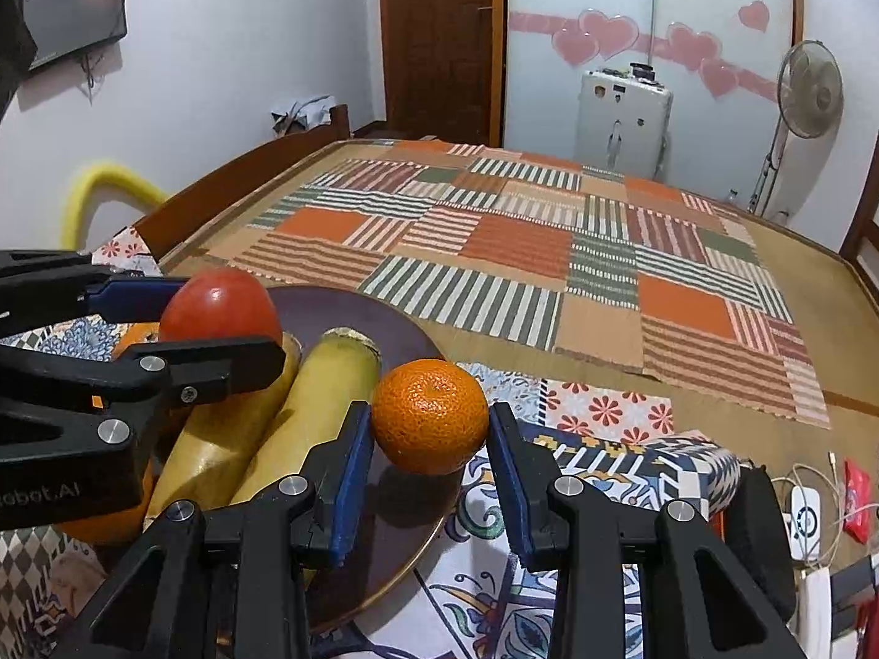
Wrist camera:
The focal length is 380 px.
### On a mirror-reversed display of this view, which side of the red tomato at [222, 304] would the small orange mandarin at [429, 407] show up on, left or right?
left

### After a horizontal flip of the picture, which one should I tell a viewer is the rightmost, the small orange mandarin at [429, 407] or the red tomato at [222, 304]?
the red tomato

